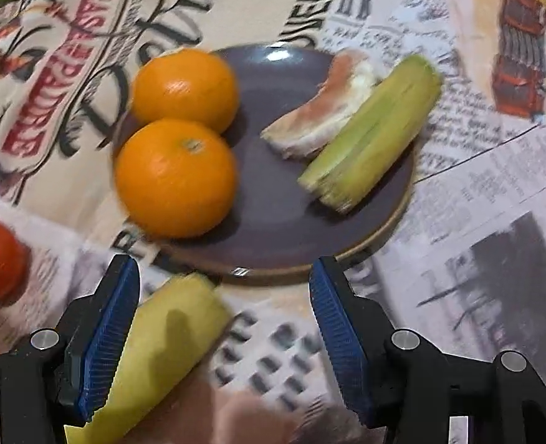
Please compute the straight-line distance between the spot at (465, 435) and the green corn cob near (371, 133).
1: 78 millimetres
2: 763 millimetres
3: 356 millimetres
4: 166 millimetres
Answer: 4: 166 millimetres
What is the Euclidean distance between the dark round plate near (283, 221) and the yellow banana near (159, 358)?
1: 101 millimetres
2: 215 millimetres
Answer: 1: 101 millimetres
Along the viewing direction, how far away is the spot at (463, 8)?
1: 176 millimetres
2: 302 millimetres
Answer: 2: 302 millimetres
